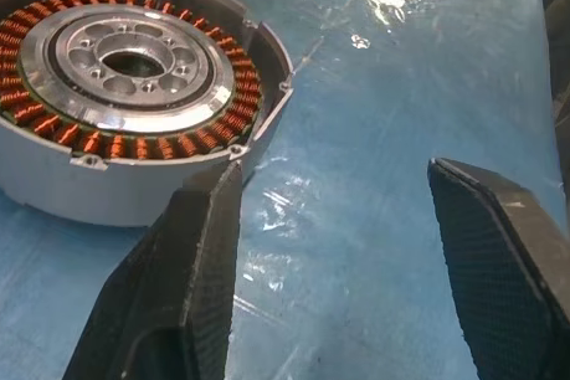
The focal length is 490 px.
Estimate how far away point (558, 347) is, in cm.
5.9
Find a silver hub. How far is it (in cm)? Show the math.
Position in the image: (126, 68)
Edges: (21, 58), (233, 79)
Size in the image = sqrt((233 - 21)^2 + (79 - 58)^2) = 213 px
Real size ≈ 5.7 cm
Distance from the camera = focal length * real size / size in the image = 490 * 5.7 / 213 = 13.1 cm
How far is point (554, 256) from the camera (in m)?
0.067
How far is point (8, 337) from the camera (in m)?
0.108
